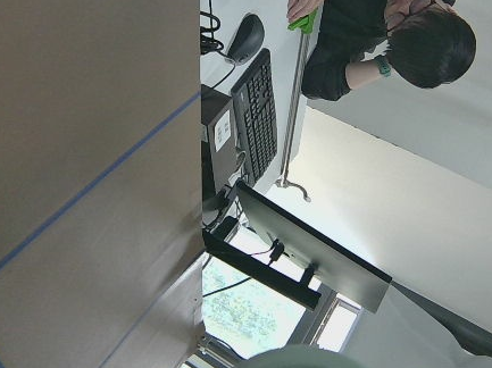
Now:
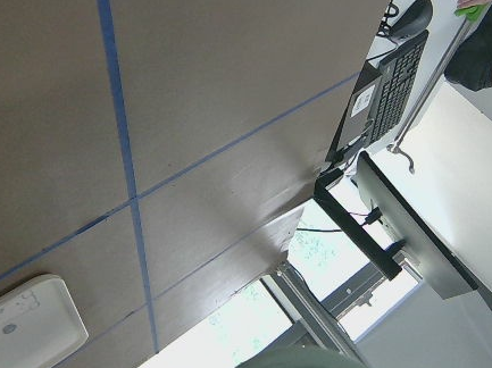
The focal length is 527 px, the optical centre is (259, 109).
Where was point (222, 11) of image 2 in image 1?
out of view
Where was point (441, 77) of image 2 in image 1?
[301, 98]
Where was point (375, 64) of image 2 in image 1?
[225, 91]
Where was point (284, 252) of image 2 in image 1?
[200, 324]
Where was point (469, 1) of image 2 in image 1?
[298, 12]
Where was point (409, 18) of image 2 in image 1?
[242, 37]
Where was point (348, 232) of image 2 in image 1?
[258, 277]
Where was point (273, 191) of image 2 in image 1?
[152, 252]
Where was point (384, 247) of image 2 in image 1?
[298, 278]
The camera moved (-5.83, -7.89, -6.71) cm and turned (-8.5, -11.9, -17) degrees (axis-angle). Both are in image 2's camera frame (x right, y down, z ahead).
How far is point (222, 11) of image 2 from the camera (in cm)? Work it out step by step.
In image 1: out of view, so can't triangulate
Depth by eye ≈ 49.2 cm
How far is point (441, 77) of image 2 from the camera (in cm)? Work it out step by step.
In image 1: (301, 98)
Lens distortion: small
Corrected for the turn = (301, 98) rotated by (8.5, 11.9, 17) degrees = (428, 48)
Shift in y = 48 − 77 = -29 px
Pixels from centre = 48 − 109 = -61 px
Depth = (focal length × move down − pixels from centre × move ahead) ÷ shift = (527 × (-7.89) − (-61) × (-6.71)) ÷ (-29) = (-4158.03 − 409.31) ÷ (-29) = -4567.34 ÷ (-29) = 157.5 cm
